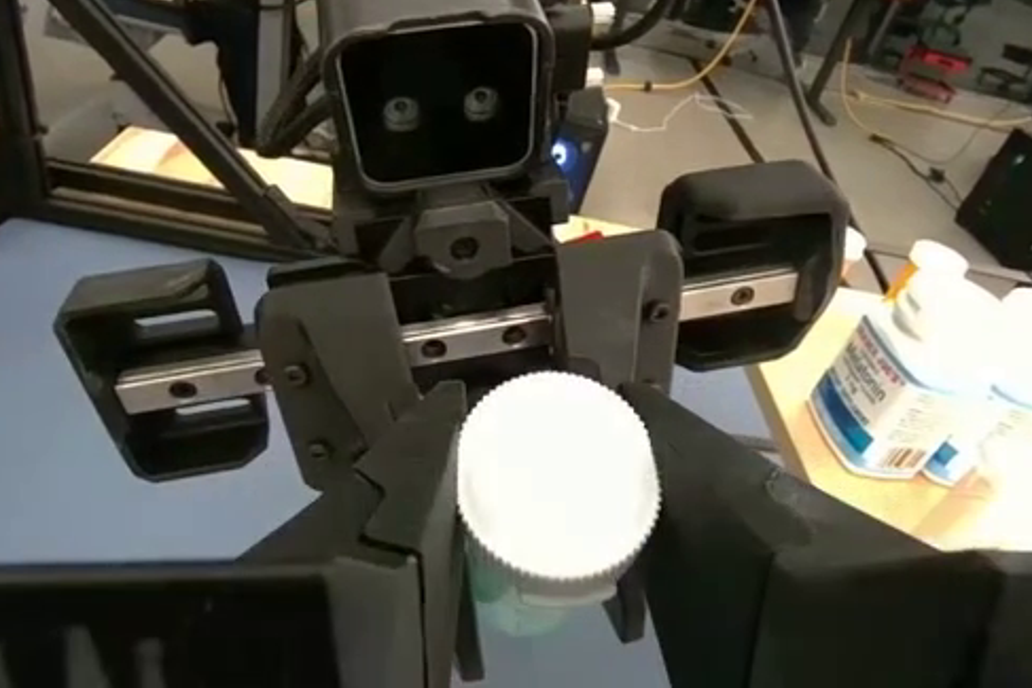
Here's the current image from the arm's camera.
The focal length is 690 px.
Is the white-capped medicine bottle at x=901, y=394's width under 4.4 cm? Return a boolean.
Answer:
false
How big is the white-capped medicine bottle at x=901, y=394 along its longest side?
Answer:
about 8.5 cm
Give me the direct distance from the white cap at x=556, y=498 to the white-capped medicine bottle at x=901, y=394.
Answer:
about 24.7 cm
